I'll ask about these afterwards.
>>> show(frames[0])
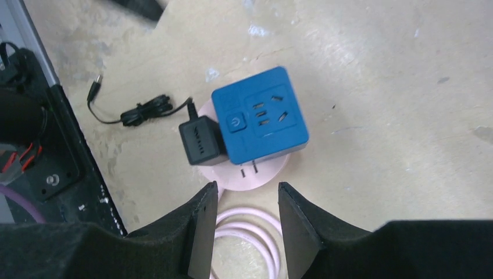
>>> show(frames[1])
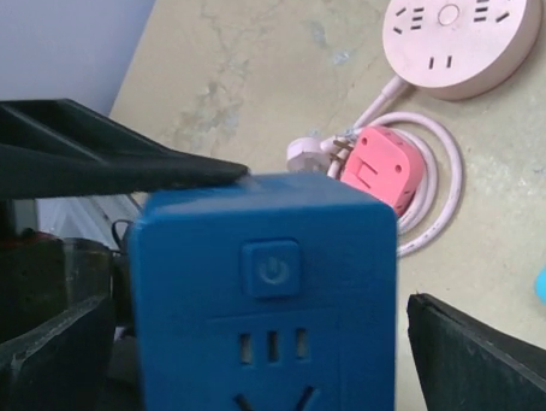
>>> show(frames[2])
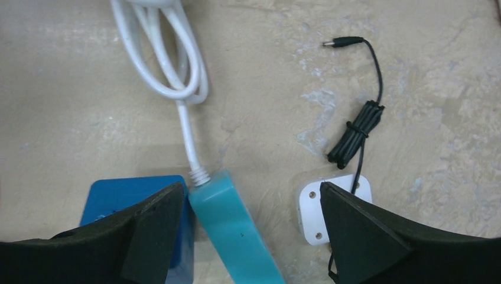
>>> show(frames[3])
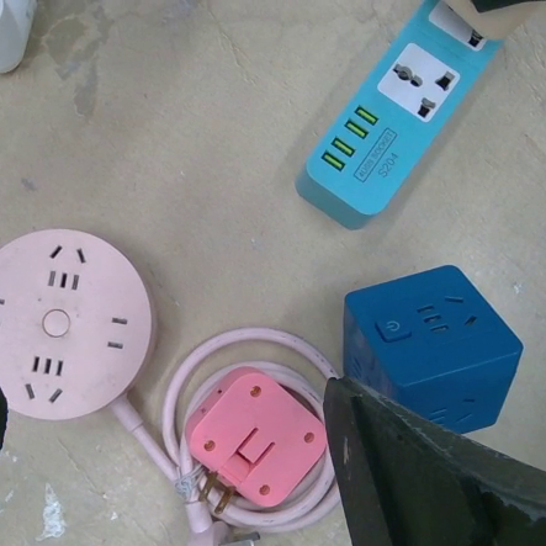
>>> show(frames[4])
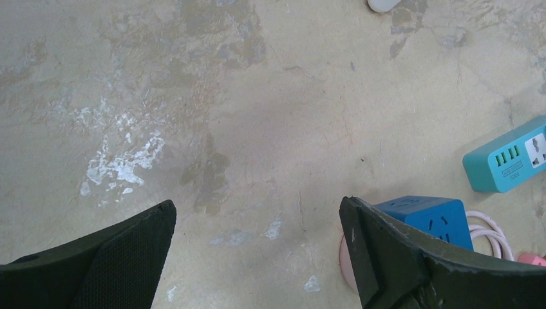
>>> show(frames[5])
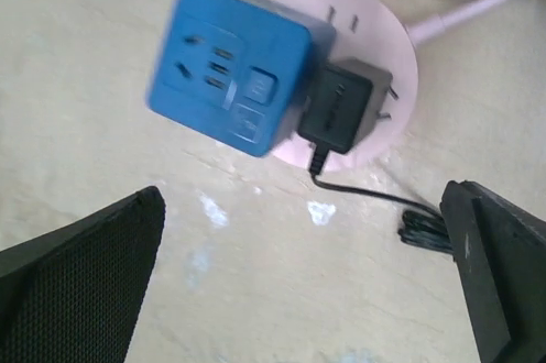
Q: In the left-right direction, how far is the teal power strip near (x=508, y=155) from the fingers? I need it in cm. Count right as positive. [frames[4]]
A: 27.4
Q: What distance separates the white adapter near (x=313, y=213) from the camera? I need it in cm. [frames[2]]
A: 21.5
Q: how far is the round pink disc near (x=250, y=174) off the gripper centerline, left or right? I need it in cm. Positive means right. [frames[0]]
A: 0.1
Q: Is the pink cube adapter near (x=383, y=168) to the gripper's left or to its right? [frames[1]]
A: right
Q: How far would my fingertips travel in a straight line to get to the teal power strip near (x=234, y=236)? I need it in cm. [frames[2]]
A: 4.9
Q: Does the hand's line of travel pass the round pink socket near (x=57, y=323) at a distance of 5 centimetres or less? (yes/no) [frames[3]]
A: no
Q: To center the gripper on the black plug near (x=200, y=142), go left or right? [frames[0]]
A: left
